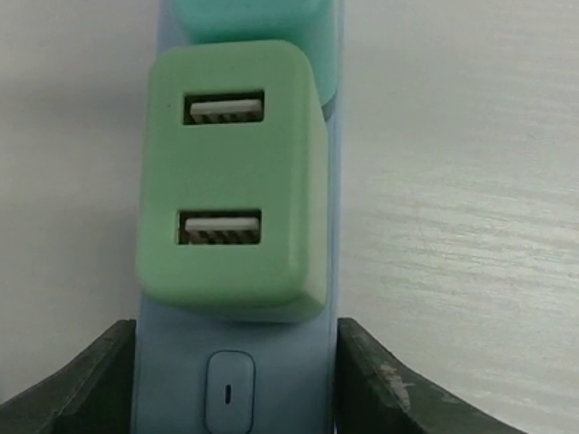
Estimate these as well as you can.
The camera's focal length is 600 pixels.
Input: in the picture how much farther away pixel [130, 59] is than pixel [205, 153]
Options: 5 cm | 9 cm
Output: 9 cm
Input: in the picture how much farther away pixel [496, 349] is than pixel [316, 15]
Options: 16 cm | 10 cm | 6 cm | 3 cm
Output: 6 cm
Input: in the picture how much farther away pixel [7, 45] is than pixel [309, 109]
Options: 6 cm | 9 cm
Output: 9 cm
Input: how far away is pixel [102, 262] from the camera in this shot
Options: 11 cm | 16 cm | 7 cm | 5 cm
Output: 16 cm
